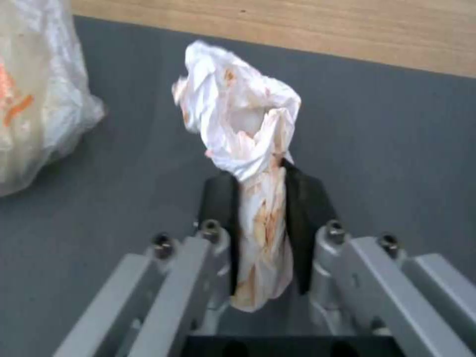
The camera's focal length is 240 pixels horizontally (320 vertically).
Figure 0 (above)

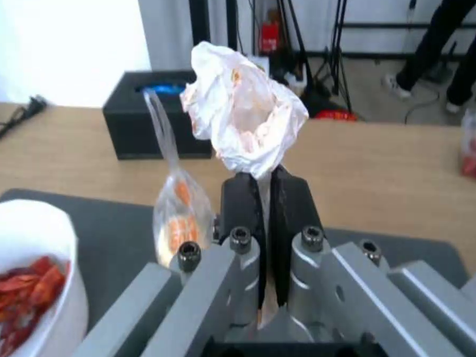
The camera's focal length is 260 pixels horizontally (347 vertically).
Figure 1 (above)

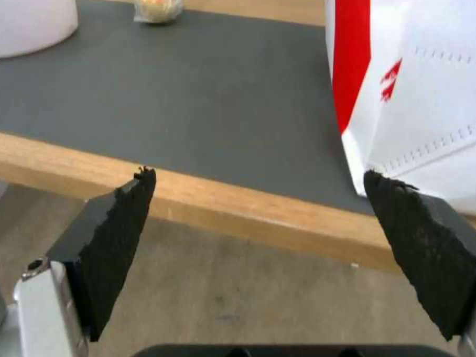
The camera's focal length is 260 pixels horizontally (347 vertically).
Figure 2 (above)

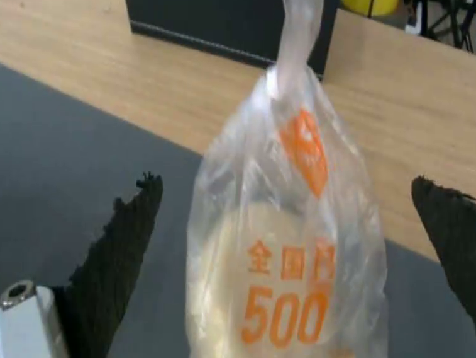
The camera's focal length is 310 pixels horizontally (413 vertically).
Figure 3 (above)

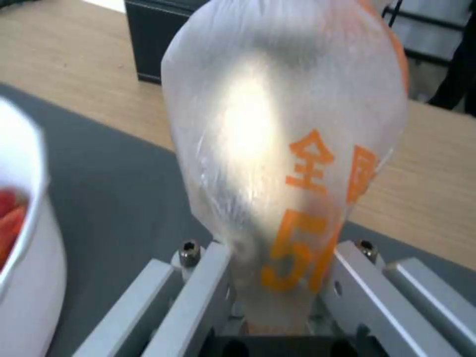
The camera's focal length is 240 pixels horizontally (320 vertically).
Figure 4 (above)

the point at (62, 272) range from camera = 0.197 m
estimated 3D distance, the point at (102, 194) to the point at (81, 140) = 0.077 m
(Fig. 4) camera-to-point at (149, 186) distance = 0.265 m
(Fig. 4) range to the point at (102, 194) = 0.253 m
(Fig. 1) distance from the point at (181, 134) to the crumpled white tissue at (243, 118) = 0.405 m
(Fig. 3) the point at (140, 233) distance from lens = 0.108 m
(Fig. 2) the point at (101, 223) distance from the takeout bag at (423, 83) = 0.205 m
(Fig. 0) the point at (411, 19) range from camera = 0.203 m
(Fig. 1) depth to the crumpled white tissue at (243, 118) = 0.125 m
